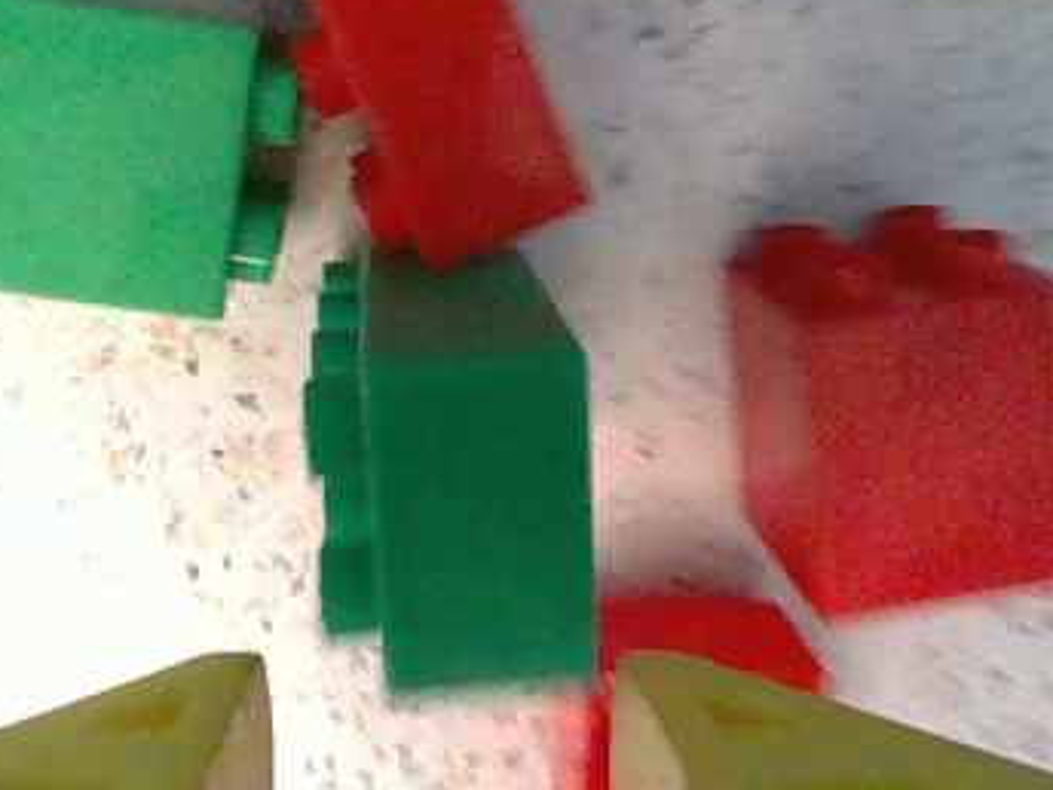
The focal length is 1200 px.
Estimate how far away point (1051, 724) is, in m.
0.183
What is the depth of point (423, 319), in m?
0.115
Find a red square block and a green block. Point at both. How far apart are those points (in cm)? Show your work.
Red square block: pixel (898, 359), depth ~ 13.6 cm
Green block: pixel (62, 145), depth ~ 12.5 cm
Offset in the image plane ~ 9.4 cm
Depth offset = 13.6 - 12.5 = 1.1 cm
Distance = sqrt(offset in the image plane**2 + depth offset**2) = sqrt(9.4**2 + 1.1**2) = 9.5 cm
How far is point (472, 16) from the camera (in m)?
0.124
